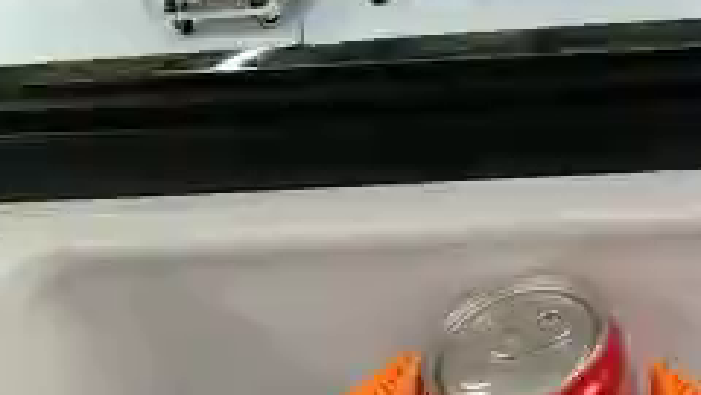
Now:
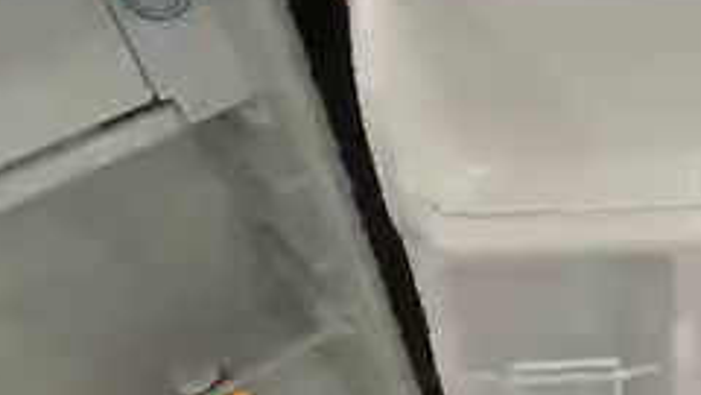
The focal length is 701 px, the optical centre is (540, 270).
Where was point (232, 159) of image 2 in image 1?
hidden
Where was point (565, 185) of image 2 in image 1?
out of view
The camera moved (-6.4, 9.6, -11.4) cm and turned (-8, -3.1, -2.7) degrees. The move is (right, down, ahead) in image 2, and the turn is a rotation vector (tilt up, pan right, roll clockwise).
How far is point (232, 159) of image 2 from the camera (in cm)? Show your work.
Same point in image 1: hidden, so can't triangulate
Estimated depth ≈ 67.8 cm
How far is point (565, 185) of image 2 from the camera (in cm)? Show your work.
Same point in image 1: out of view, so can't triangulate
Estimated depth ≈ 37.4 cm
